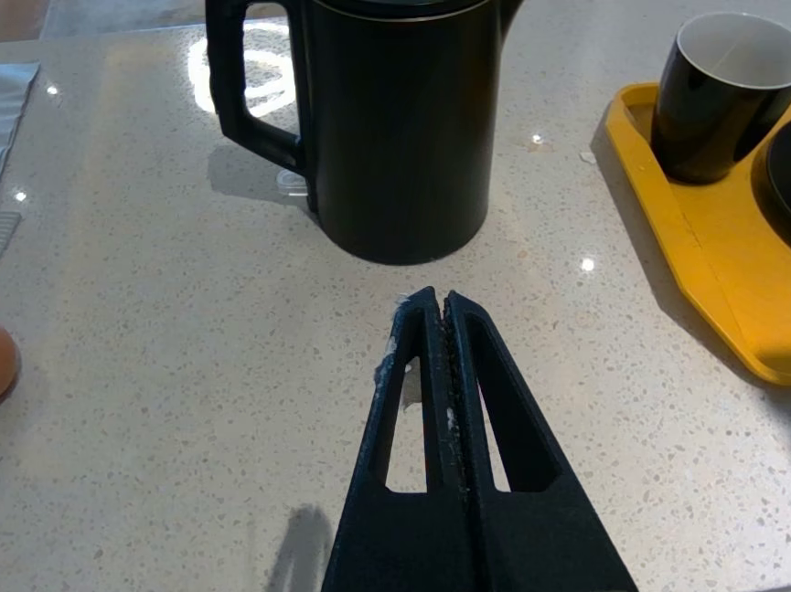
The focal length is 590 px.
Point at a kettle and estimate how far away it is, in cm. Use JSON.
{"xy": [393, 128], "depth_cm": 33.1}
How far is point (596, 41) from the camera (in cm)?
57.6
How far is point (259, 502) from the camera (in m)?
0.33
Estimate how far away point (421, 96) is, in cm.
31.6
